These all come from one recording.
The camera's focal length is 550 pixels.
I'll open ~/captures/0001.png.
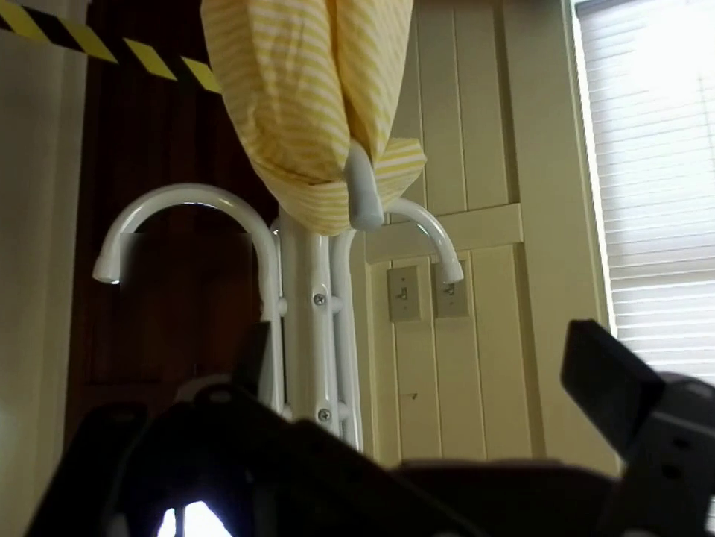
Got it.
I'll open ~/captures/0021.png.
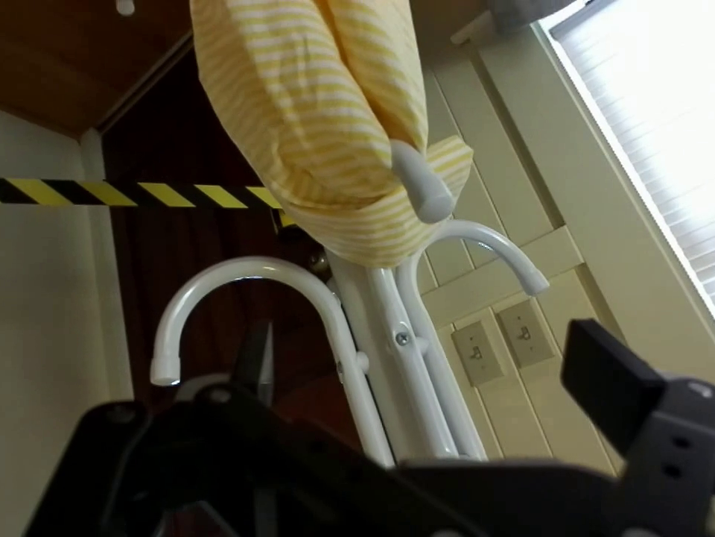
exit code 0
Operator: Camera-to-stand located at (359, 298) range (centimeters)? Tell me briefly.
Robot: The depth is 37.4 cm.
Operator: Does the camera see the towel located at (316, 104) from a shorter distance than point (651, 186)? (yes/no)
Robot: Yes
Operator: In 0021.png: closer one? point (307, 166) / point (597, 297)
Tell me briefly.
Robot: Point (307, 166).
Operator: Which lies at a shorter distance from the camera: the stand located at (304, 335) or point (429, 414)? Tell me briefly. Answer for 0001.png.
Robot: The stand located at (304, 335) is nearer.
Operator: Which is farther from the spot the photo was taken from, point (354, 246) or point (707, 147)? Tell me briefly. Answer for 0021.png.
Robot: Probably point (707, 147).
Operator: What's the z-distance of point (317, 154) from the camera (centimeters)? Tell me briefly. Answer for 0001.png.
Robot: 31.5 cm.
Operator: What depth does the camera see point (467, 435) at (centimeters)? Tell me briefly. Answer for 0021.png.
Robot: Close to 34.9 cm.
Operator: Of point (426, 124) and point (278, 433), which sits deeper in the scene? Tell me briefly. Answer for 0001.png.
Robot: Point (426, 124) is further.
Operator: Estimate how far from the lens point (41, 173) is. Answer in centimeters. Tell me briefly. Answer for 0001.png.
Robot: That's 156.5 cm.
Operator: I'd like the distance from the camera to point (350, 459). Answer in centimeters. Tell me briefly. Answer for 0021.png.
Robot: I'd estimate 8.8 cm.
